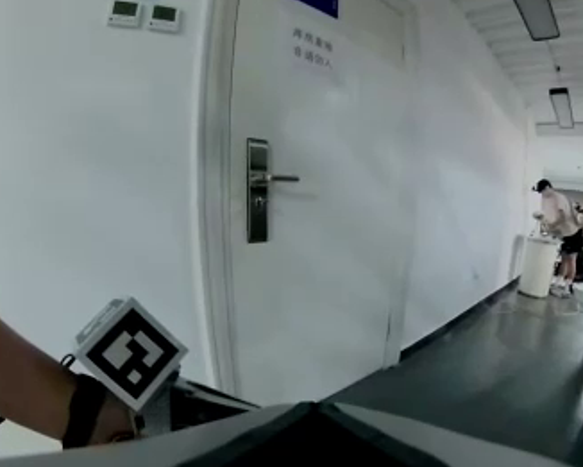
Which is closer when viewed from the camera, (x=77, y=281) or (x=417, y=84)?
(x=77, y=281)

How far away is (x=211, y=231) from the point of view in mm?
801

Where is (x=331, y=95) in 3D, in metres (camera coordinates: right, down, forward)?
(0.149, -0.546, 1.012)

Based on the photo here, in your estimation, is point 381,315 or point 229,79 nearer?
point 229,79

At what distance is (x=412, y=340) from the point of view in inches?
60.11

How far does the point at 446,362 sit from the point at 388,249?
88.5 cm

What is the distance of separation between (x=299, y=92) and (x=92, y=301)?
935 millimetres

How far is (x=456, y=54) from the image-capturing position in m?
1.559

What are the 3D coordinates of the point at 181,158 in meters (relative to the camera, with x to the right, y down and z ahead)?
(-0.313, -0.218, 0.748)

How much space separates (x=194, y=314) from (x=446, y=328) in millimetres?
1898

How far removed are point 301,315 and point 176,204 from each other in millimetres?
615

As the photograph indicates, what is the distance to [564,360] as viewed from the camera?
1.209 metres

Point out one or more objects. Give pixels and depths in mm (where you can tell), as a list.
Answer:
- person [557,213]
- white door [321,238]: 1044 mm

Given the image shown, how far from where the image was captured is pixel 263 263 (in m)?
0.919

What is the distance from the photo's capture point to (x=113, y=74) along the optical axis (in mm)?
622

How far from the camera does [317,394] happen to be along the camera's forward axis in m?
1.114

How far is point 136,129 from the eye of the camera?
2.216ft
